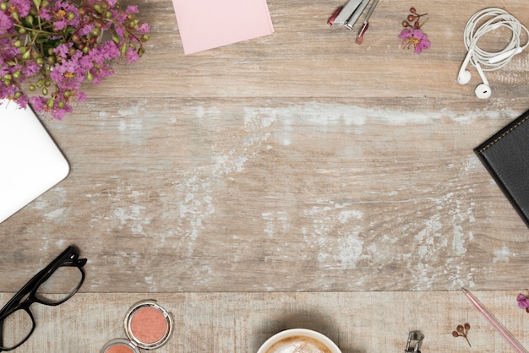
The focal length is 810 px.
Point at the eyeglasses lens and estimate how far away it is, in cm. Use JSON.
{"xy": [60, 285], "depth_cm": 82.9}
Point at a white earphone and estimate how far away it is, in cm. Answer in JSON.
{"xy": [487, 56], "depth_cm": 82.5}
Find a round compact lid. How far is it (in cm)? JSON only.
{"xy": [148, 325], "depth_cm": 82.7}
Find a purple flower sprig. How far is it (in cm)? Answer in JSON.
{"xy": [414, 32], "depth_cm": 81.7}
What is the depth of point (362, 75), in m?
0.83
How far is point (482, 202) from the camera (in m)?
0.84
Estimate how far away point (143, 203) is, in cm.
82.9
